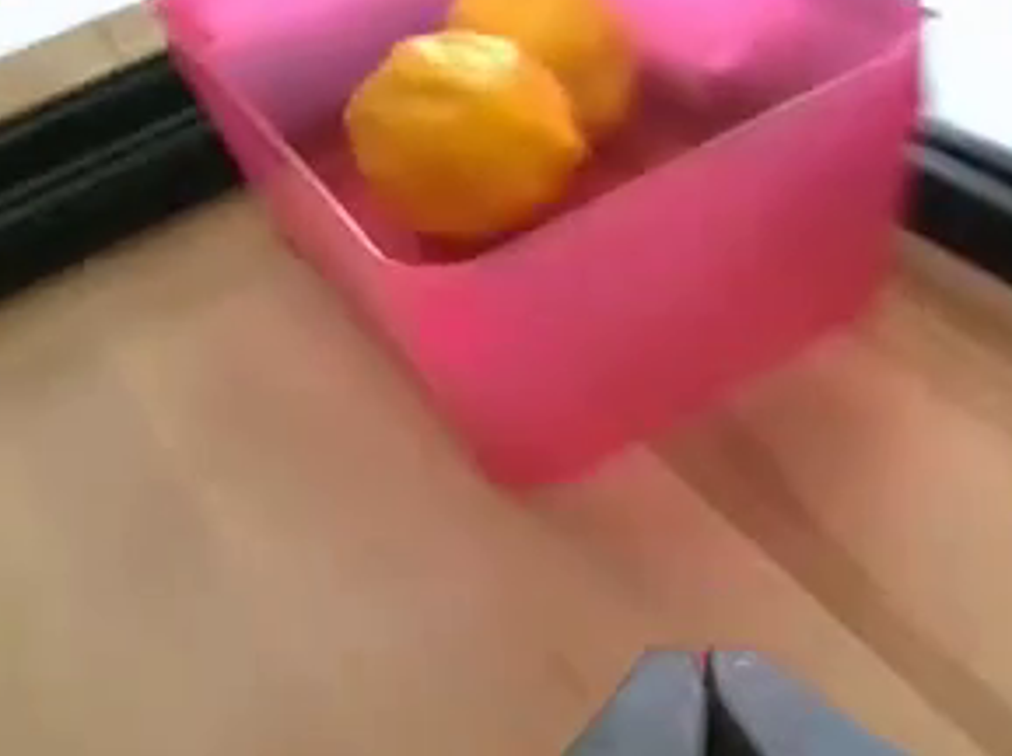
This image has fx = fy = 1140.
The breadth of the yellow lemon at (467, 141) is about 5.4 cm.
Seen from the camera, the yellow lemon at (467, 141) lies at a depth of 28.5 cm.
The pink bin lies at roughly 22.2 cm from the camera.
